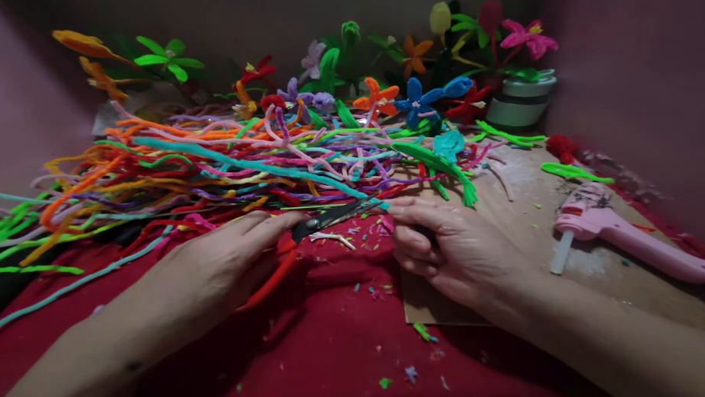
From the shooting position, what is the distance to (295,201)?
292mm

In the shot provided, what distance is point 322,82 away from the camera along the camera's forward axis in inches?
13.75

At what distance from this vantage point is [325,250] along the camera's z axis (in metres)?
0.263

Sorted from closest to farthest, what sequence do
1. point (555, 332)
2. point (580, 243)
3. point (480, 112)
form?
point (555, 332), point (580, 243), point (480, 112)

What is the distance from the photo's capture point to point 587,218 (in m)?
0.226

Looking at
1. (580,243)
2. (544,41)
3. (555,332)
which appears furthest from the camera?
(544,41)

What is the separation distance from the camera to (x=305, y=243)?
0.269m

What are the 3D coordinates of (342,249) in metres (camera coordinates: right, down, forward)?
(-0.010, 0.068, 0.262)

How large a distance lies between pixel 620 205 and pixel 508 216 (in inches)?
4.92

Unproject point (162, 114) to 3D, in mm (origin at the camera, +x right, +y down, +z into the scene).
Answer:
(-345, -203, 421)

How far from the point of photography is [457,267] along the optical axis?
0.167 meters

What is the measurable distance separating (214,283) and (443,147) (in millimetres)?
295

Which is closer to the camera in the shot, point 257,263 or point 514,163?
point 257,263

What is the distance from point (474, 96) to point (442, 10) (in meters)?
0.159

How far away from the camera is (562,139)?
0.322 m

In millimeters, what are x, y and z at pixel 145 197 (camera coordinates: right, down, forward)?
(-253, -2, 301)

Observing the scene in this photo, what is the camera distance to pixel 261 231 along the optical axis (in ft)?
0.583

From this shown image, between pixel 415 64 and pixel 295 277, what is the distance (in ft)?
1.494

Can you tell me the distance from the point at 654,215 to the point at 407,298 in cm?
28.8

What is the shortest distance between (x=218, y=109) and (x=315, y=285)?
1.504ft

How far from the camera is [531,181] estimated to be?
0.299 meters

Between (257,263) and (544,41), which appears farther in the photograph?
(544,41)

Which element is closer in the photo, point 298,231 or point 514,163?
point 298,231
